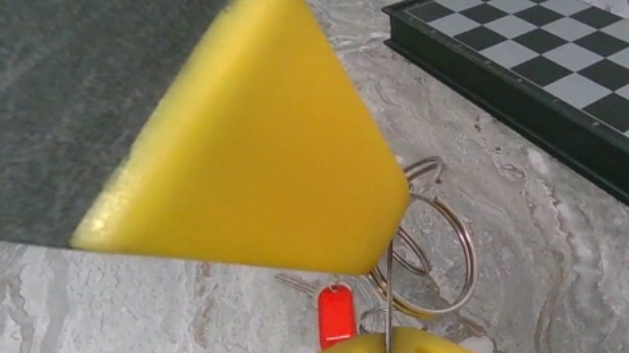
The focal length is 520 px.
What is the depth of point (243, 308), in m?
0.328
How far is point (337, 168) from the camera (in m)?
0.063
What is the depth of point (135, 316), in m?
0.329
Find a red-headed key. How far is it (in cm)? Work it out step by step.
Pixel: (336, 310)
Edges: (318, 317), (355, 316)
Size in pixels = √((355 − 318)² + (317 − 316)²) = 37 px
Physical size ≈ 2.3 cm
Depth = focal length × physical size / size in pixels = 520 × 2.3 / 37 = 32.3 cm
